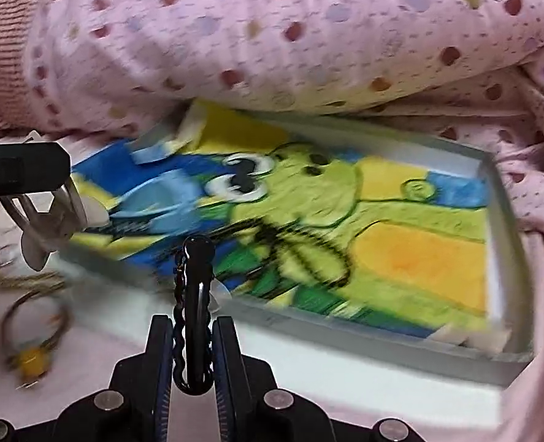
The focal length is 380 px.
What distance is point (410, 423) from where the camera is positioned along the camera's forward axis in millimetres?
175

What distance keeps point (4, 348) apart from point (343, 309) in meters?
0.221

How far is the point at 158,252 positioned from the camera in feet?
0.822

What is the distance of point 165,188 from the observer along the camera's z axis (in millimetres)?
271

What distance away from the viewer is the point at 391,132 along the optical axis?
0.372 m

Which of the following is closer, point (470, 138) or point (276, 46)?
point (276, 46)

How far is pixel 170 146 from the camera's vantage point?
1.268 ft

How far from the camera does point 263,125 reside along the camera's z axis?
1.336 ft

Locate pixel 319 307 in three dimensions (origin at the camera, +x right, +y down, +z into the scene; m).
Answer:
(0.031, 0.054, 0.234)

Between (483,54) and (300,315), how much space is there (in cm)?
25.9

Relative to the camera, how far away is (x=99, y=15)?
0.313m

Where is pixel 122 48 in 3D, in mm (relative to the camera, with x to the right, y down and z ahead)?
(-136, -168, 314)

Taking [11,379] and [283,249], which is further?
[283,249]

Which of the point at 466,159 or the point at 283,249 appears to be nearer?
the point at 283,249

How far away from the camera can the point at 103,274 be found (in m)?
0.246

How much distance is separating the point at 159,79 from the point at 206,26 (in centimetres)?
7.2

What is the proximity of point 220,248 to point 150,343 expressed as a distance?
18.3cm

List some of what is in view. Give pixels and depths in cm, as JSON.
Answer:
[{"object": "rolled pink dotted quilt", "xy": [320, 7], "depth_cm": 27.6}, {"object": "black wavy hair clip", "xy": [194, 314], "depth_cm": 11.6}, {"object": "yellow charm", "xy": [34, 362], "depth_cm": 17.4}, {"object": "tray", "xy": [504, 234], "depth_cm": 27.0}]
